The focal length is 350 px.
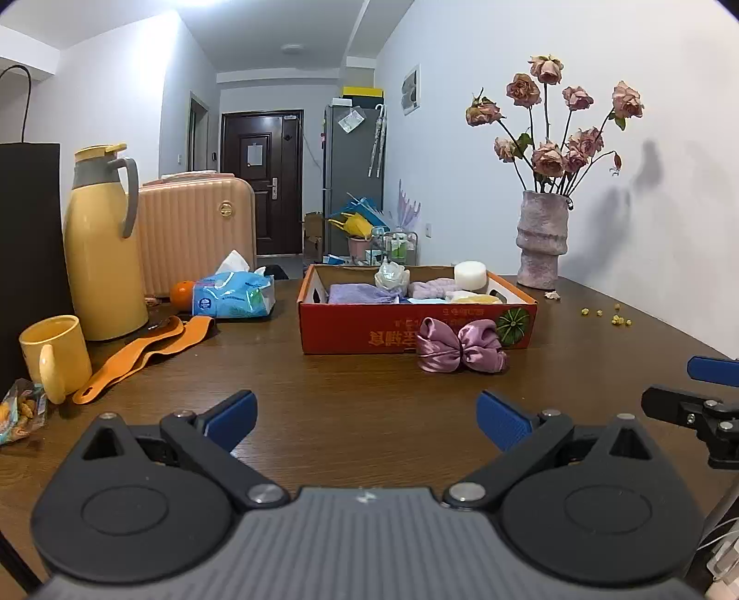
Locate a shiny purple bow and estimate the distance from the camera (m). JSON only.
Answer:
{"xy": [459, 345], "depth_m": 0.396}

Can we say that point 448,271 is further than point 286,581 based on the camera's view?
Yes

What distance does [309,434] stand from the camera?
292mm

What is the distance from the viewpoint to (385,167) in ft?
9.888

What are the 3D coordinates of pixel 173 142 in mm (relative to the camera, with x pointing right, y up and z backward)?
(-1745, 1491, -2492)

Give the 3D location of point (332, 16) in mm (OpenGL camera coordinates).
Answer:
(-331, 2717, -2341)

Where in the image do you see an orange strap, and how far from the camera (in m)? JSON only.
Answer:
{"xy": [122, 362], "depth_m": 0.367}

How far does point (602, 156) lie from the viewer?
0.710 meters

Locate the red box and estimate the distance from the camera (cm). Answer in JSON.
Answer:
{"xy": [350, 330], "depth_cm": 42.7}

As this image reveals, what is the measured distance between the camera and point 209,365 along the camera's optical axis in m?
0.395

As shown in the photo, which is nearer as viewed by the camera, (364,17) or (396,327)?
(396,327)

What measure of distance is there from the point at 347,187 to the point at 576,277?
251.7 centimetres

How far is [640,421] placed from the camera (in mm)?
282

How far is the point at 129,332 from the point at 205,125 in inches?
159.27

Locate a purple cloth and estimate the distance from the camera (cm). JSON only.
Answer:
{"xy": [360, 293], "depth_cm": 57.2}

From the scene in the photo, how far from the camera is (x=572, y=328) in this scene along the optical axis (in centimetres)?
54.0

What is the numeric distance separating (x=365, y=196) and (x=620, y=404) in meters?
3.035

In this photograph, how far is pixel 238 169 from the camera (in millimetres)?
4264

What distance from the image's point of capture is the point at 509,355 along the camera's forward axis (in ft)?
1.465

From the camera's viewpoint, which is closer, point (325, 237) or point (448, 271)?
point (448, 271)

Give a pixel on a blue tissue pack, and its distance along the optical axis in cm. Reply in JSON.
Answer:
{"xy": [233, 296], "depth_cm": 52.2}

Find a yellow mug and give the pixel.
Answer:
(56, 356)

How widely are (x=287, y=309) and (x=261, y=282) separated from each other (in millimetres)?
75
